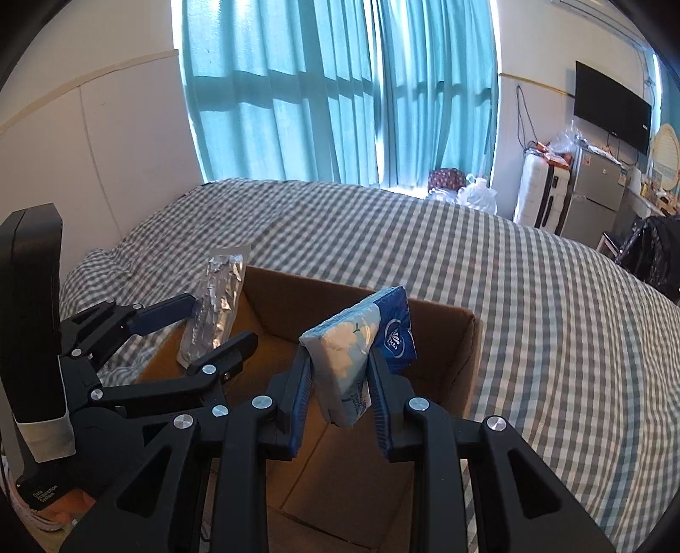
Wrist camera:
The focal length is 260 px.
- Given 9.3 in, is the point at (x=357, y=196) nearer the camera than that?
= No.
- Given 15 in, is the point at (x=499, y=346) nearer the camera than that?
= Yes.
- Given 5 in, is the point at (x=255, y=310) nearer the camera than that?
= No.
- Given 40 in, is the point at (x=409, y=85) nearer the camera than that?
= No.
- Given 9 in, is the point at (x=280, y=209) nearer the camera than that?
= No.
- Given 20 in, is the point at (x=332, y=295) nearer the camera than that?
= Yes.
